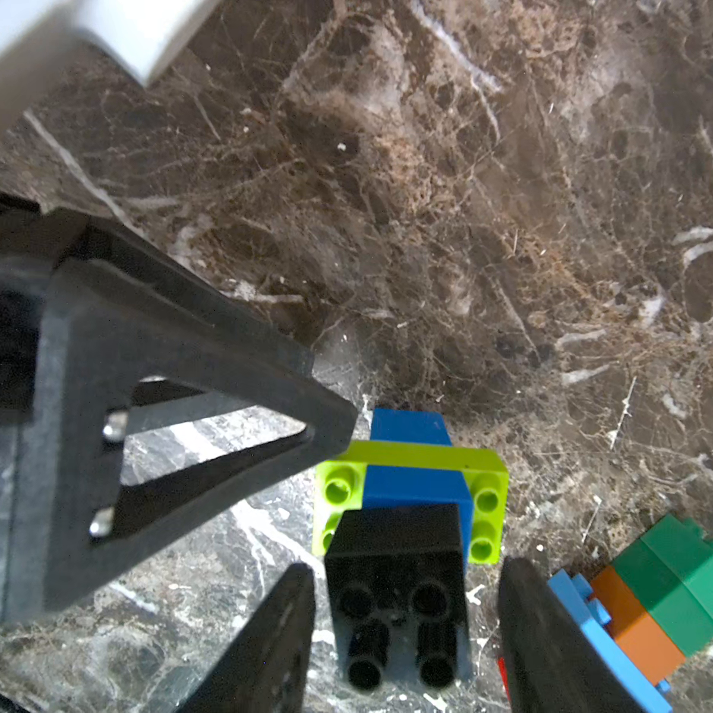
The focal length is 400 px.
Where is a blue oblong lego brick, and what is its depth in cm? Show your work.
Position in the image: (408, 426)
Edges: (371, 423), (446, 429)
Apparent size = √((446 - 371)² + (429 - 423)²) = 75 px
Actual size ≈ 3.1 cm
Depth = focal length · actual size / apparent size = 400 · 3.1 / 75 = 16.5 cm
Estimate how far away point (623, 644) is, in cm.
17.7
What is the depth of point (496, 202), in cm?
17.5
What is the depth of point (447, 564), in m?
0.091
